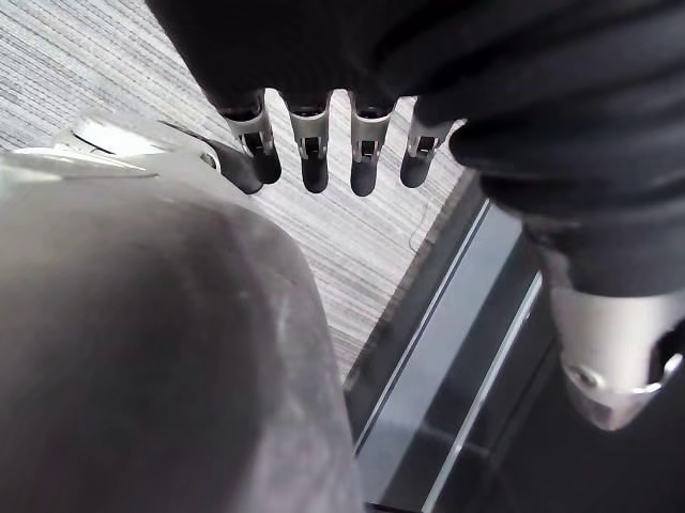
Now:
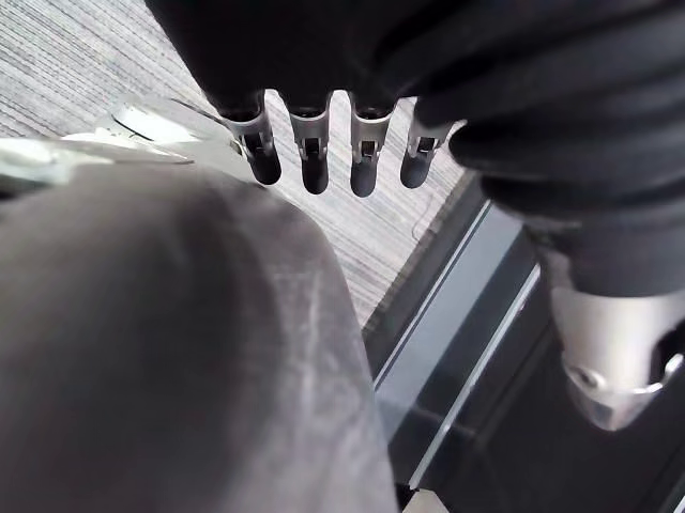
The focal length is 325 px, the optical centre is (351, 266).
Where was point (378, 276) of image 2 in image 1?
[377, 290]
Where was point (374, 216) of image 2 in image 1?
[369, 229]
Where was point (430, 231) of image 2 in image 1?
[427, 241]
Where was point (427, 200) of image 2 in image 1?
[422, 210]
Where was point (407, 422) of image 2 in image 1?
[415, 444]
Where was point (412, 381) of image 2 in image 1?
[418, 398]
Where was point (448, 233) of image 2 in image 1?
[447, 240]
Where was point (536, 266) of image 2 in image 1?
[540, 272]
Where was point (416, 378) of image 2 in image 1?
[422, 396]
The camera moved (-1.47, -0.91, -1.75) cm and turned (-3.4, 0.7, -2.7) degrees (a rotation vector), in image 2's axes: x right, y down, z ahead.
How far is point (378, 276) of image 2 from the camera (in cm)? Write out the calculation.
In image 1: (377, 290)
Lens distortion: small
With the camera's turn undone = (377, 290) rotated by (3.4, -0.7, 2.7) degrees = (372, 272)
Disparity in x = 372 - 378 = -6 px, too small to triangulate
Depth ≈ 71.2 cm
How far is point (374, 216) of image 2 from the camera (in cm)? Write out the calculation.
In image 1: (369, 229)
Lens distortion: small
With the camera's turn undone = (369, 229) rotated by (3.4, -0.7, 2.7) degrees = (367, 210)
Disparity in x = 367 - 374 = -7 px, too small to triangulate
Depth ≈ 67.4 cm
